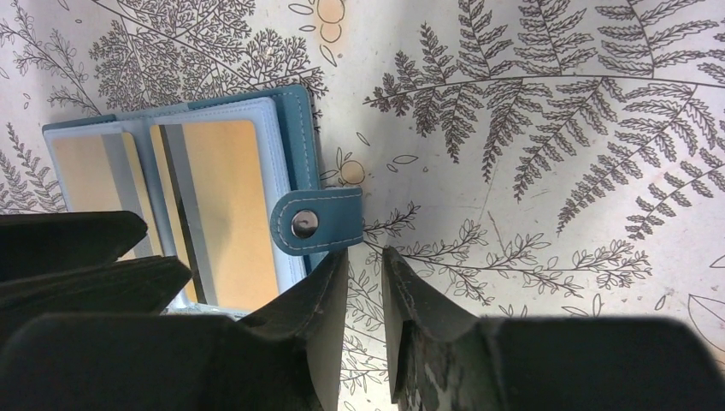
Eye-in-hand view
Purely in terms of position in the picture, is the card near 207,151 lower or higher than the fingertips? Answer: Higher
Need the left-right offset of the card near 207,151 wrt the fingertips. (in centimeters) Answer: Left 6.4 cm
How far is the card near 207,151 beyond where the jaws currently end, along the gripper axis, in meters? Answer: Roughly 0.033 m
